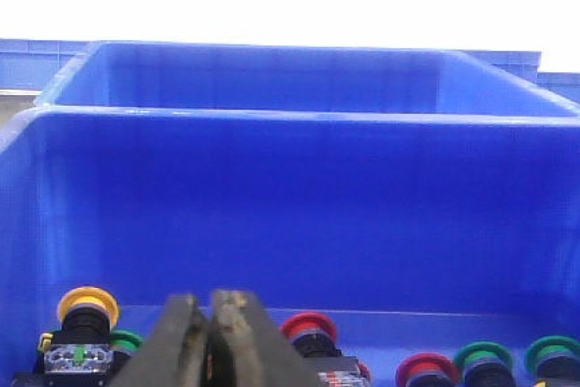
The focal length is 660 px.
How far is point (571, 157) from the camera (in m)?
0.47
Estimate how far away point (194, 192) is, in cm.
48.3
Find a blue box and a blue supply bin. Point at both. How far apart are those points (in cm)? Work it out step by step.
Blue box: at (125, 75), depth: about 78.1 cm
Blue supply bin: at (441, 233), depth: about 49.8 cm
Offset in the image plane: about 32.2 cm
Depth offset = 78.1 - 49.8 = 28.3 cm
Distance = sqrt(offset in the image plane^2 + depth offset^2) = sqrt(32.2^2 + 28.3^2) = 42.9 cm
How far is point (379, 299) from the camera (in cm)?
51.9
